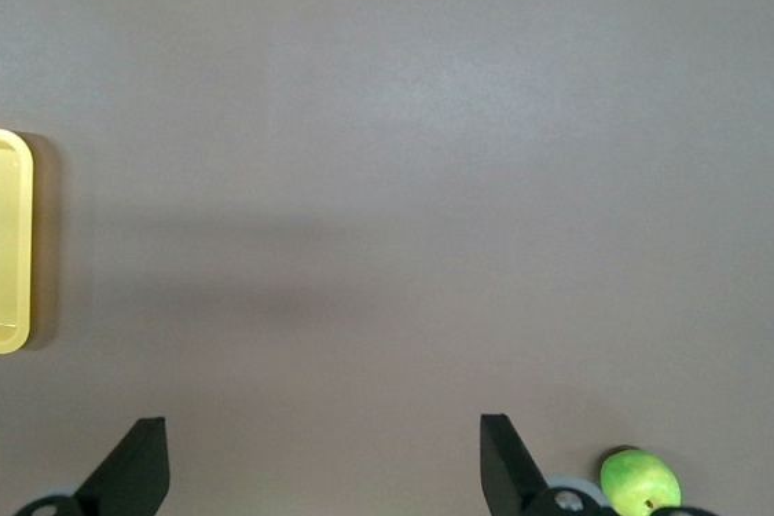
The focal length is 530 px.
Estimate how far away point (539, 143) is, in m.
0.601
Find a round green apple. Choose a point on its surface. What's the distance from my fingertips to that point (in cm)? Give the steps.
Where the fingertips would meet: pixel (324, 425), depth ≈ 16.4 cm
Round green apple: pixel (638, 485), depth ≈ 60.0 cm
Ahead = object depth − fingertip depth = 60.0 − 16.4 = 43.6 cm
Right of the fingertips ≈ 32.9 cm
Down from the fingertips ≈ 22.8 cm
Straight-line distance = √(ahead² + right² + down²) = √(43.6² + 32.9² + 22.8²) = 59.2 cm
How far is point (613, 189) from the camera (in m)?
0.607
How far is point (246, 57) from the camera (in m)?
0.595
